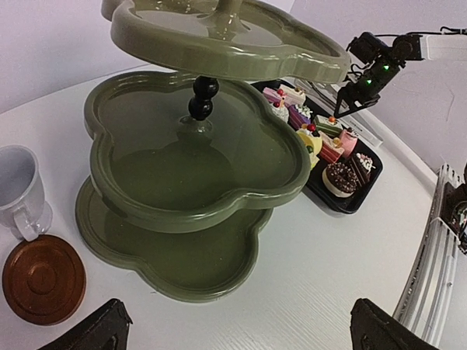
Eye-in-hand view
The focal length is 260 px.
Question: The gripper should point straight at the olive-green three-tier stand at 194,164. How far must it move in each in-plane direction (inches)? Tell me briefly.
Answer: Correction is 1.6 inches left and 0.1 inches up.

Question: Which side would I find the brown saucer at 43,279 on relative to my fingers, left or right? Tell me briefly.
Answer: Left.

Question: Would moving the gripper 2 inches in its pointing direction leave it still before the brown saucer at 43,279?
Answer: Yes.

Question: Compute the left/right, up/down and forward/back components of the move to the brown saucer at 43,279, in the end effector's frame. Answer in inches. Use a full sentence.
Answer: The gripper should go 8.9 inches left, 4.4 inches down and 3.8 inches forward.

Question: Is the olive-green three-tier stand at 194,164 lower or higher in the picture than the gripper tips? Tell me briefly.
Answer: The olive-green three-tier stand at 194,164 is higher in the picture.

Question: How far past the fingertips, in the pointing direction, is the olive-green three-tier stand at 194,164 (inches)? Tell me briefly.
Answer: About 6.1 inches, forward only.

